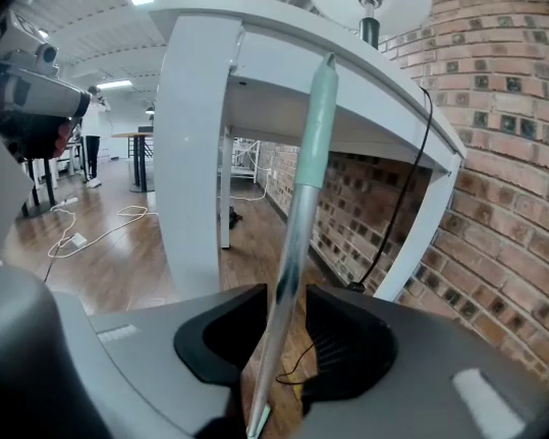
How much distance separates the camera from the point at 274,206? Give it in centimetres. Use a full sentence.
The estimated depth of the point at 274,206 from the camera is 177.5 centimetres.
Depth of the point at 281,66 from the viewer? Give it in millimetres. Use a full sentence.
The depth of the point at 281,66 is 85 millimetres.
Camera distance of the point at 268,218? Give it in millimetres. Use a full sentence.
In camera coordinates, the point at 268,218 has a depth of 1532 millimetres.
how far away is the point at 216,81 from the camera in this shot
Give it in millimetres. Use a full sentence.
Along the camera's viewing axis, the point at 216,81 is 80 millimetres out.
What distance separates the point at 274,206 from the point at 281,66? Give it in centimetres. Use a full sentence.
The segment joining the point at 274,206 and the point at 281,66 has a length of 169.0 centimetres.
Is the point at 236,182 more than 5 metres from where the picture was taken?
No.
